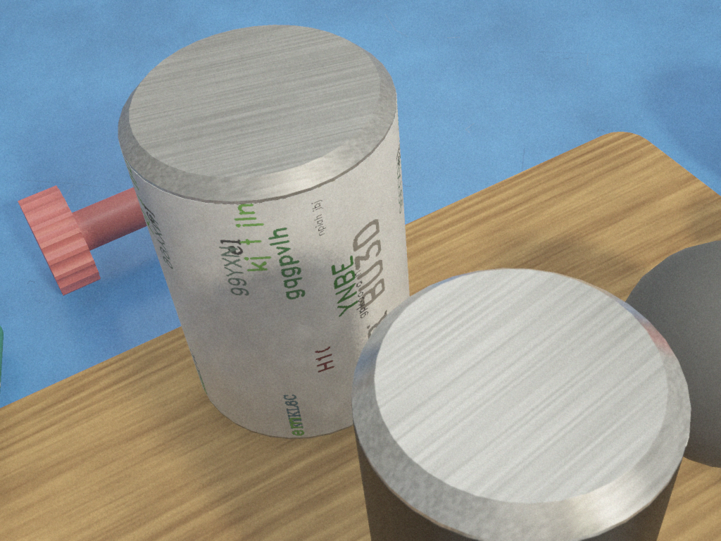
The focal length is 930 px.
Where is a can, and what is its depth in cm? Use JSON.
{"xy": [273, 215], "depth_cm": 22.4}
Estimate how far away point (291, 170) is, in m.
0.22
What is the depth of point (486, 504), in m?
0.13
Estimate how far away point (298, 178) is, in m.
0.22
